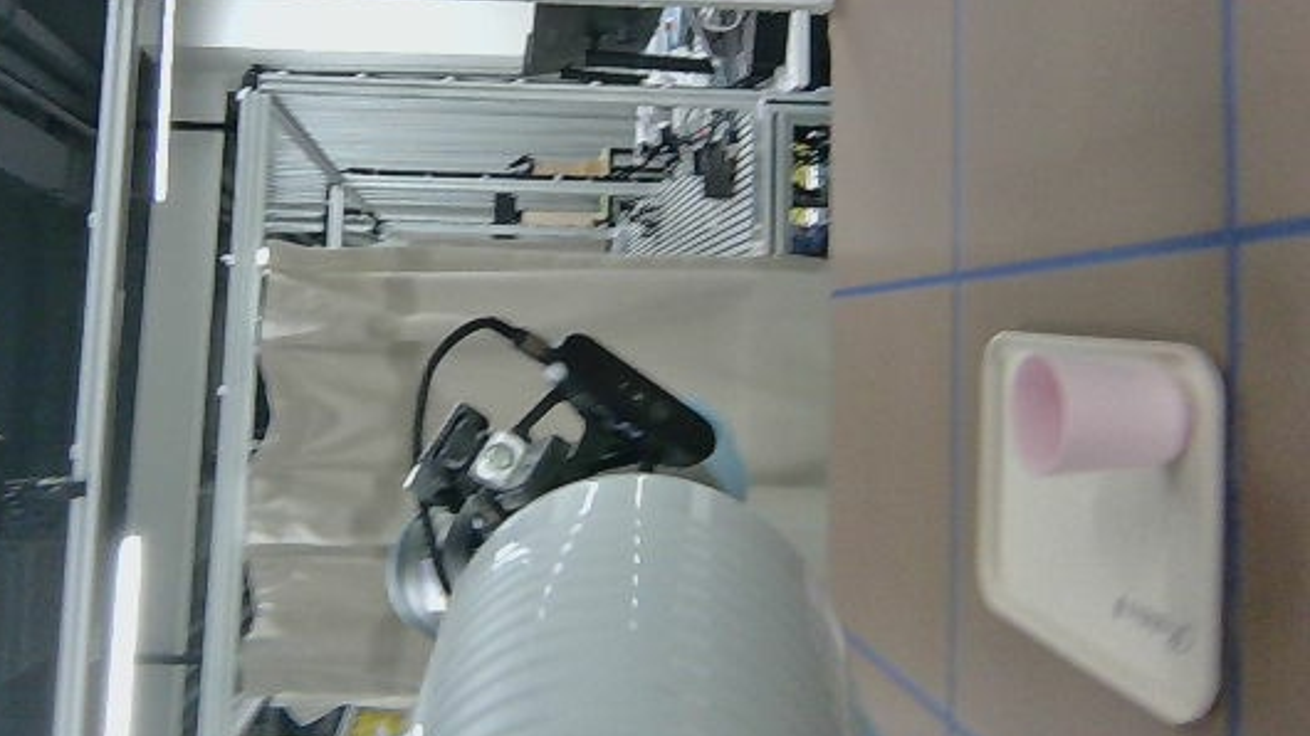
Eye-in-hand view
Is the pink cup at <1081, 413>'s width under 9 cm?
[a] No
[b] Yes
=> b
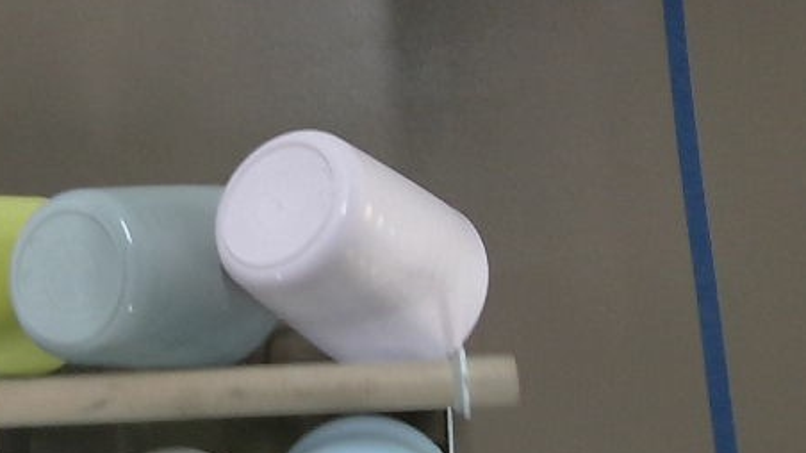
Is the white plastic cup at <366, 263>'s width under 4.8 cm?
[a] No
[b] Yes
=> a
